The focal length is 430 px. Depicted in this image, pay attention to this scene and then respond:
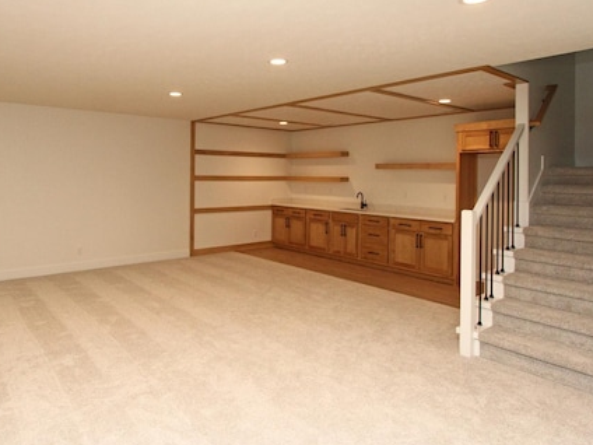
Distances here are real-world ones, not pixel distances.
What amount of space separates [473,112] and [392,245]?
2273mm

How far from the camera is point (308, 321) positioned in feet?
14.6

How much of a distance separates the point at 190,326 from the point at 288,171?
5600mm

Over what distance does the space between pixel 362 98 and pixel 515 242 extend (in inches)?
92.2

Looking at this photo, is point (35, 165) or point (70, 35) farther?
point (35, 165)

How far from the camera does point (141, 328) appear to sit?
4045 millimetres

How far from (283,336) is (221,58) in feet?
8.29

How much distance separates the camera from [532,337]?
369 centimetres

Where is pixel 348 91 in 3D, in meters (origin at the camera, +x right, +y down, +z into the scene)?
(0.58, -1.50, 4.90)

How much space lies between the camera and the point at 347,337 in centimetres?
406

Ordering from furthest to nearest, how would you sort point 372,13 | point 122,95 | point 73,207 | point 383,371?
point 73,207 → point 122,95 → point 383,371 → point 372,13

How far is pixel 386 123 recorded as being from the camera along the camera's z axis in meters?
7.49

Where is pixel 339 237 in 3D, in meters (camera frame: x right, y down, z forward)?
(0.71, 0.24, 7.63)

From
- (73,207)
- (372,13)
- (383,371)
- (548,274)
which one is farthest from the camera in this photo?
(73,207)

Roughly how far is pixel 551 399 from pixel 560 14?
249cm

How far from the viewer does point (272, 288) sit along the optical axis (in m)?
5.60

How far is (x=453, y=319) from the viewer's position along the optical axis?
4.69 meters

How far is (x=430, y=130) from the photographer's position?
692 cm

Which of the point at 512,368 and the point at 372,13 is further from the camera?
the point at 512,368

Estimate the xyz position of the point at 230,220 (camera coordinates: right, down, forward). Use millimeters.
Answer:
(-1313, -52, 8267)

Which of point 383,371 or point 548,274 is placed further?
point 548,274

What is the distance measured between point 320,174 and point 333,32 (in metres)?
5.71

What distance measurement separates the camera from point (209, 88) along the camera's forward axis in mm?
4690
